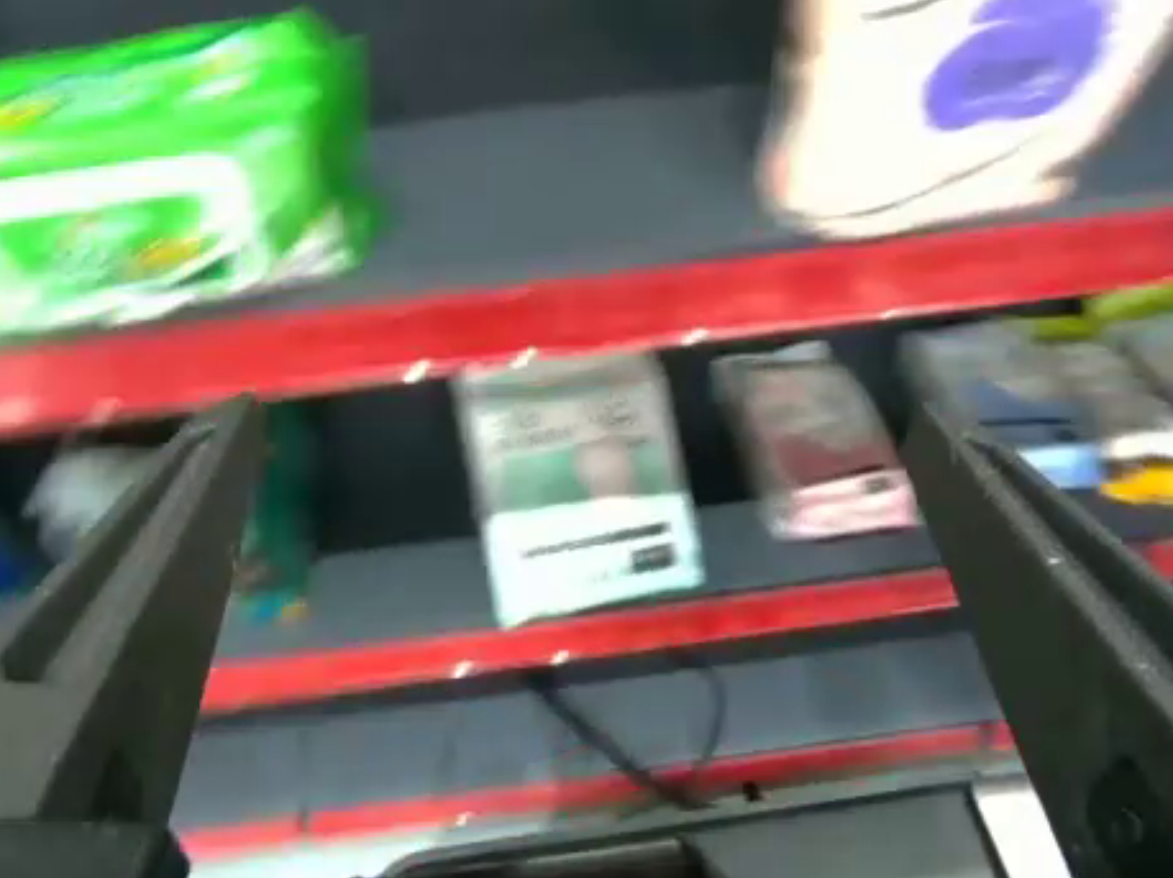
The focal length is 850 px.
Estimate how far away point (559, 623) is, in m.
0.720
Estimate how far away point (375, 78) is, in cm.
50.1
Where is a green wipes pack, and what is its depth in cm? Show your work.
Position in the image: (98, 185)
Edge pixels: (45, 56), (84, 324)
Span in pixels = √((84 - 45)² + (324 - 56)²) = 271 px
Actual span ≈ 10.8 cm
Depth = focal length · actual span / span in pixels = 850 · 10.8 / 271 = 33.9 cm
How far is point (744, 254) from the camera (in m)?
0.407
